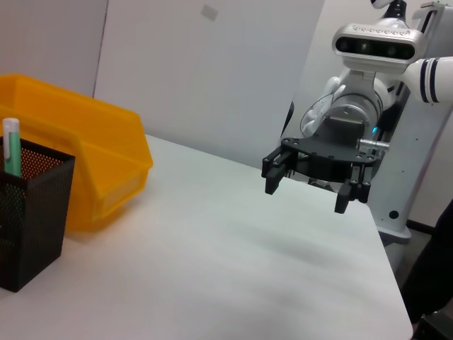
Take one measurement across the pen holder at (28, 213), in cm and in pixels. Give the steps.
Real size ≈ 12.1 cm
Edges: (37, 144), (37, 275)
Apparent size = 275 - 144 = 131 px
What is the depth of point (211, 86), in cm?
87.4
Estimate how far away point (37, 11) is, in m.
0.636
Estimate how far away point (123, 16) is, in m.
0.848
